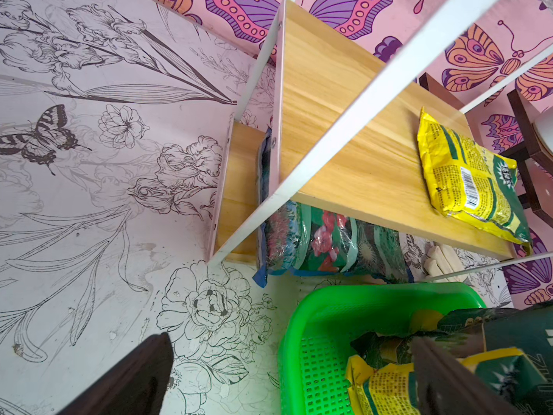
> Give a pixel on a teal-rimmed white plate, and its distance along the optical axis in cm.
no teal-rimmed white plate visible
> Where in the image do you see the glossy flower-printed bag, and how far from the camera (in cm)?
(325, 243), 28.9 centimetres
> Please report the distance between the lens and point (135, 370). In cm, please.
7.6
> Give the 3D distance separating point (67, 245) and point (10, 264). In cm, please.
4.3
